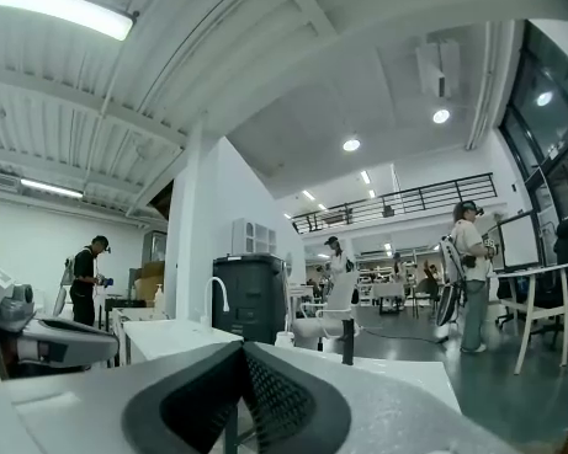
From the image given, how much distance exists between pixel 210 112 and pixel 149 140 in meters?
0.96

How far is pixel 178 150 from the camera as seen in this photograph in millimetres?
1967

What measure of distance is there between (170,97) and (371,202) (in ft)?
21.01

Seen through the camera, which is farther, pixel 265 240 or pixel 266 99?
pixel 265 240

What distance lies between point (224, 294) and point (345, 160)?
6753 mm

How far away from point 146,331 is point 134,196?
3188mm

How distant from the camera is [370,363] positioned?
22.21 inches

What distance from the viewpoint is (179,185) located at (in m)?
2.27

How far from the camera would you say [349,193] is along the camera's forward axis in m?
7.31

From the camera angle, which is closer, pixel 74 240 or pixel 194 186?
pixel 194 186

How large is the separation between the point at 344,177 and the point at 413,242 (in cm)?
337.0

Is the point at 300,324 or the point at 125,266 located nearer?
the point at 300,324

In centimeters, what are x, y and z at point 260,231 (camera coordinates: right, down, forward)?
(-40.4, 8.2, 325.4)

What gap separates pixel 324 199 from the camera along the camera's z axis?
25.591 ft

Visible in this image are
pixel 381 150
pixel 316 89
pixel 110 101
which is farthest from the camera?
pixel 381 150

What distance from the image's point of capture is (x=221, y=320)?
52.18 inches

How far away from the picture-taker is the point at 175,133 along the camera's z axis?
1.90 metres

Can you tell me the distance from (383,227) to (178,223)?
5.60m

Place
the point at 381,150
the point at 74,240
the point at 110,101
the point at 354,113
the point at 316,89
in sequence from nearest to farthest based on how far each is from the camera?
1. the point at 110,101
2. the point at 74,240
3. the point at 316,89
4. the point at 354,113
5. the point at 381,150

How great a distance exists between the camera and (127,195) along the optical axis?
301.3cm

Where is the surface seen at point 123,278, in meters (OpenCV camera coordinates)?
(-3.565, 1.083, 3.107)

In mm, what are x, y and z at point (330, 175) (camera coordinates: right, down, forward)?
(1695, -1858, 6807)

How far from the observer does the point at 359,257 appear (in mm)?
6018
